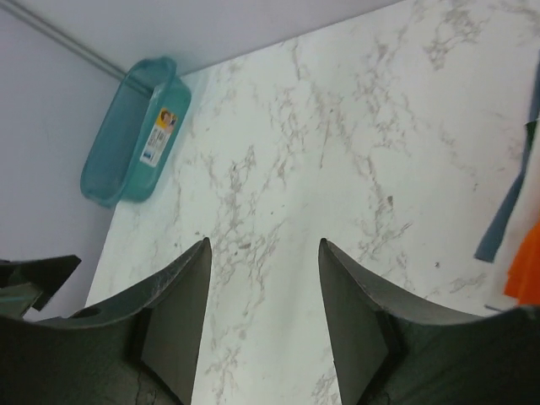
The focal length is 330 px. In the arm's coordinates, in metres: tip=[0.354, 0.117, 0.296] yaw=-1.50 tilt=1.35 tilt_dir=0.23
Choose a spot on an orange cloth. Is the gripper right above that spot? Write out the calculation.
Orange cloth: at (521, 287)
Going straight down, the gripper lands at: (418, 309)
Gap right in the image ~ 0.093 m
Gap up in the image ~ -0.009 m, ignoring height (the point only appears above the landing spot because of the viewpoint)
Image right, in the arm's axes = (cos(yaw), sin(yaw)) = (cos(-1.50), sin(-1.50)) = (0.071, -0.997)
Image up, in the arm's axes = (-sin(yaw), cos(yaw)) = (0.997, 0.071)
Move = gap right * image right + gap up * image up = 0.093 * (0.071, -0.997) + (-0.009) * (0.997, 0.071) = (-0.002, -0.093) m
Target = tip + move = (0.354, 0.117) + (-0.002, -0.093) = (0.352, 0.024) m
Distance to move = sqrt((-0.002)**2 + (-0.093)**2) = 0.093 m
Lined up (within 0.02 m)? 0.093 >= 0.02, so no
